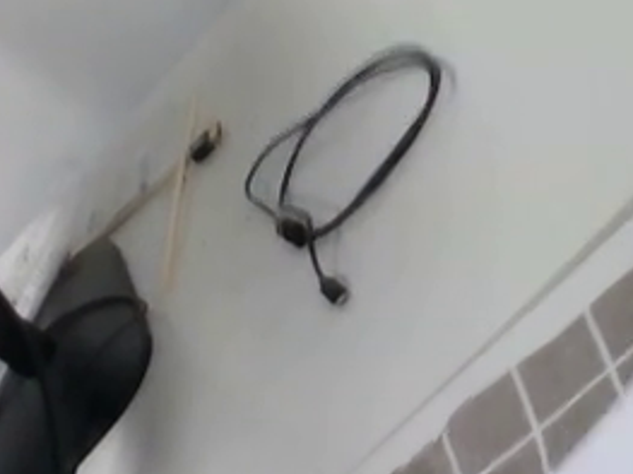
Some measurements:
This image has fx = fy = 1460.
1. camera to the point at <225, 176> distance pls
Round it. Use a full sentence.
From the look of it, the point at <225, 176> is 38 inches from the camera.
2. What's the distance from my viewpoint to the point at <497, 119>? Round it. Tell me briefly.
The point at <497, 119> sits 29 inches from the camera.
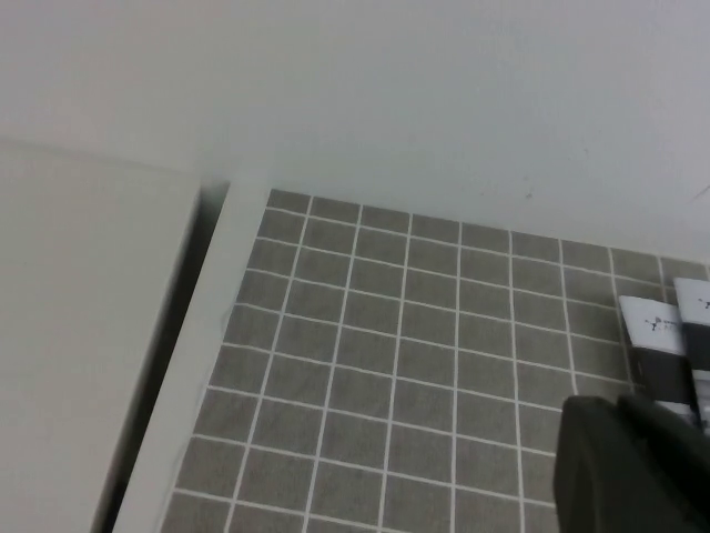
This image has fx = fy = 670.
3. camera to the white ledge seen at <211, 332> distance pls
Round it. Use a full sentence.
From the look of it, the white ledge seen at <211, 332> is 22 inches from the camera.
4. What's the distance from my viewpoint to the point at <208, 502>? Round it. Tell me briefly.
The point at <208, 502> sits 18 inches from the camera.
